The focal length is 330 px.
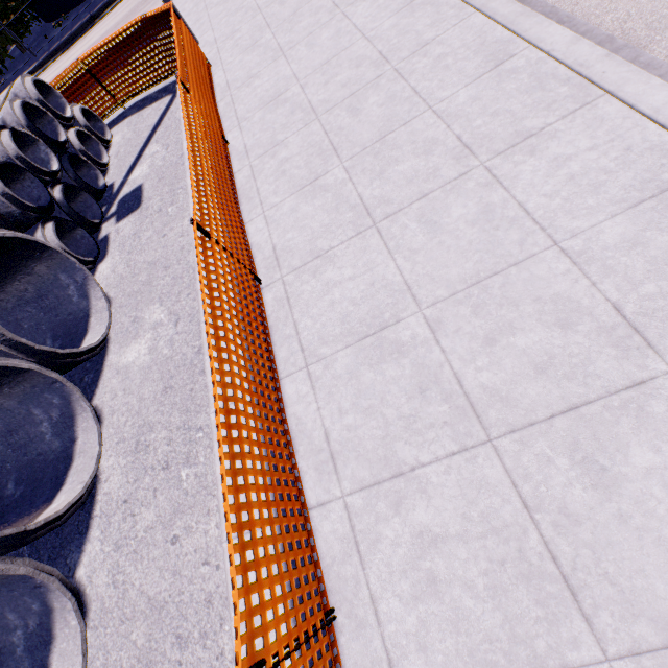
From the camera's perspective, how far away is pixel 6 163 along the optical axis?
5.53 metres

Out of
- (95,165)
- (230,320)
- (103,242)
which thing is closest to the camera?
(230,320)

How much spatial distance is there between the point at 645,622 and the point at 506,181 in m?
3.43

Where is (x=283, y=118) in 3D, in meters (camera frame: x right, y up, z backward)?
(-0.82, 3.51, -5.44)

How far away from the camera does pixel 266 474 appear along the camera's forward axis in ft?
8.03

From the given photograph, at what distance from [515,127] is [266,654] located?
15.7ft

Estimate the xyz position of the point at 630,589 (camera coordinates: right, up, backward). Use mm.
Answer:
(1710, -1469, -1923)

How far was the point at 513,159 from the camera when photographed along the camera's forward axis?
3.37 meters

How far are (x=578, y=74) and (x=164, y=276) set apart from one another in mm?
5819

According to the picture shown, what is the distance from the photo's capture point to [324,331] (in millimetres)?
3484

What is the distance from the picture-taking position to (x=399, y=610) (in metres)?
2.32

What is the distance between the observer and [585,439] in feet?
7.45

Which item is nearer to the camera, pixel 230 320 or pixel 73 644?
pixel 230 320

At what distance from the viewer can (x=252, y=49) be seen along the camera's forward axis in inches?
275

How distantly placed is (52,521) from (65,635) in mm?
1105

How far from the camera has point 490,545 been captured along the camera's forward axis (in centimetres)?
226

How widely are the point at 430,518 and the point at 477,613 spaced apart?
58cm

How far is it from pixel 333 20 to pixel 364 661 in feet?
28.8

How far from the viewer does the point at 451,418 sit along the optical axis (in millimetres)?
2664

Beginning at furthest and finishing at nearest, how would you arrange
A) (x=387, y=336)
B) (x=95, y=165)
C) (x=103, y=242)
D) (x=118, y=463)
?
(x=95, y=165), (x=103, y=242), (x=118, y=463), (x=387, y=336)

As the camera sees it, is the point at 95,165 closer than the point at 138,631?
No

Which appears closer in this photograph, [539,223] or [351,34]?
[539,223]

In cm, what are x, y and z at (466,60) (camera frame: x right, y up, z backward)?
(167, 346, -422)
